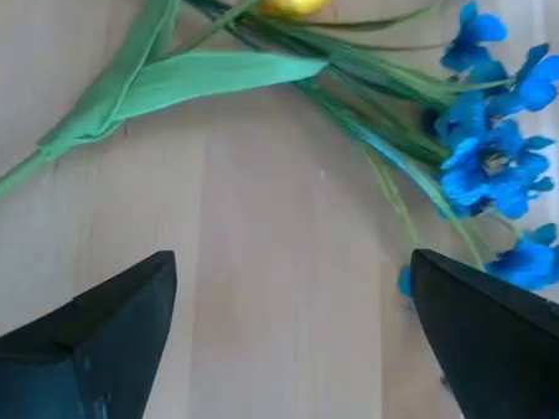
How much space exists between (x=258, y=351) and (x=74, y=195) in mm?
98

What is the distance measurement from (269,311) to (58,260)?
8.8 centimetres

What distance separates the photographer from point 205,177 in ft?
0.568

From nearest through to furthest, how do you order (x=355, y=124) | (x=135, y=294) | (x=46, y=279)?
1. (x=135, y=294)
2. (x=46, y=279)
3. (x=355, y=124)

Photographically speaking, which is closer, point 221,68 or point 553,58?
point 221,68

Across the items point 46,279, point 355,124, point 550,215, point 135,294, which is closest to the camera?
point 135,294

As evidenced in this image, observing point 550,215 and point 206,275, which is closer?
point 206,275

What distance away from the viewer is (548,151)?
26.7 centimetres

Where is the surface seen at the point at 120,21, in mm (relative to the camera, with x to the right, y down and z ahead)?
(-69, -81, 169)

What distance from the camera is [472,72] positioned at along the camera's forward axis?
0.708 ft

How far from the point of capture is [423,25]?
24.1 centimetres

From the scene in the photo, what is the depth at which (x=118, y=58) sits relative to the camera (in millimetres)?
149

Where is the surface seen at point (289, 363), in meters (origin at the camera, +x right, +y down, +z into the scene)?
(0.004, 0.067, 0.176)

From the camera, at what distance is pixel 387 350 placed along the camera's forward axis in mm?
197

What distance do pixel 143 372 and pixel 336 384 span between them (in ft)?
0.403

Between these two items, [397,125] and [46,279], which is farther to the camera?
[397,125]

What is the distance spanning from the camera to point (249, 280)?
175mm

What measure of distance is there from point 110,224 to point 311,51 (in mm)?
116

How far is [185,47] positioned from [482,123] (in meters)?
0.128

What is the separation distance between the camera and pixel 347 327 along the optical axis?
0.190 metres

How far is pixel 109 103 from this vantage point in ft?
0.467

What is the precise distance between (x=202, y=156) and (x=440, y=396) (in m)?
0.165

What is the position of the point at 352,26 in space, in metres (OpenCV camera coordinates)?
(0.037, -0.094, 0.209)
